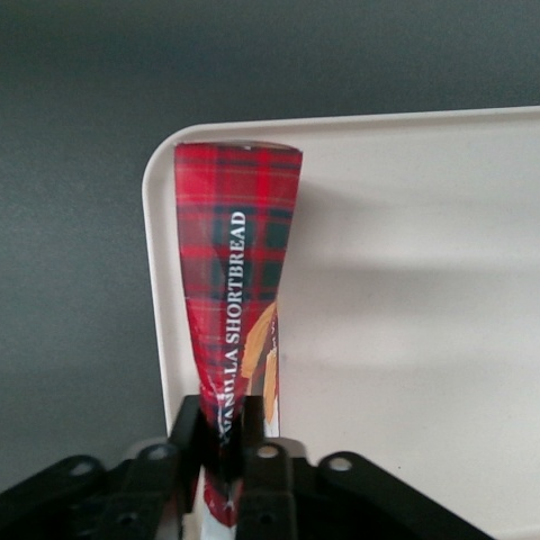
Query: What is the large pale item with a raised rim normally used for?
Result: Holding or carrying things
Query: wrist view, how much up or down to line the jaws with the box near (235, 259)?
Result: Up 6.2 cm.
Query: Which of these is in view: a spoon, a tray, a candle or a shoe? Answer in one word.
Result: Tray
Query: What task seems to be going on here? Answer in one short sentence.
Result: A gripper is picking up or placing a shortbread package on a tray.
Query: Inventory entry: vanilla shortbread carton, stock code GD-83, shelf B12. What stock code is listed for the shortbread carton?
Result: GD-83
